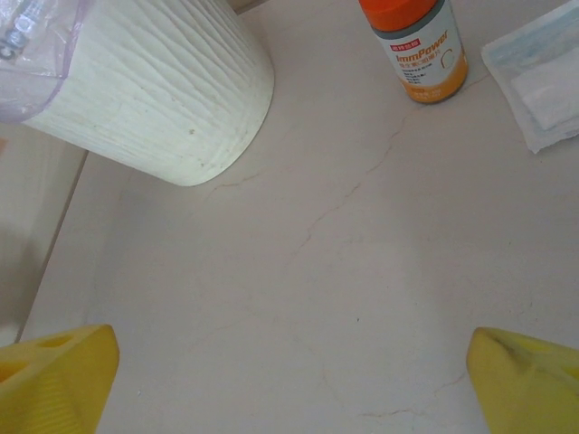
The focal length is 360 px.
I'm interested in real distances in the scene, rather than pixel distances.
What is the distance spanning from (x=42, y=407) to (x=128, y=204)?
51.7cm

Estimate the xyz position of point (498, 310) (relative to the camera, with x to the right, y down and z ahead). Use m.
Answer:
(0.136, 0.060, 0.228)

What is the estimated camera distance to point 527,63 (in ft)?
0.867

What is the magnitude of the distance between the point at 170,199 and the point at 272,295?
0.750 feet

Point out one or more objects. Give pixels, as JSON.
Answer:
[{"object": "flat clear packet", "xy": [538, 81]}]

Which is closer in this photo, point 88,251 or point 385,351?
point 385,351

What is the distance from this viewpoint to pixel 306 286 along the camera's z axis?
0.316 metres

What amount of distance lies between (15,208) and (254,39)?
21.86 inches

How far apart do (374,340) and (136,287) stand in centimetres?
32.7

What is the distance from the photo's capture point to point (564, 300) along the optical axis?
0.210 meters

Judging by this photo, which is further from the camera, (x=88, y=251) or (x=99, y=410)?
(x=88, y=251)

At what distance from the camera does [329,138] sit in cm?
35.7

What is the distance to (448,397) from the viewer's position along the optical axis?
227 millimetres

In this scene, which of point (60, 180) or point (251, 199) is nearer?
point (251, 199)

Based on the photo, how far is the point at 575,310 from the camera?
8.11 inches

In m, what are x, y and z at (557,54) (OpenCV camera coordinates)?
(0.195, -0.117, 0.254)

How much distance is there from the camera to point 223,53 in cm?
35.5

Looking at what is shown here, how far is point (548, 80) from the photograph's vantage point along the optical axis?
0.252m
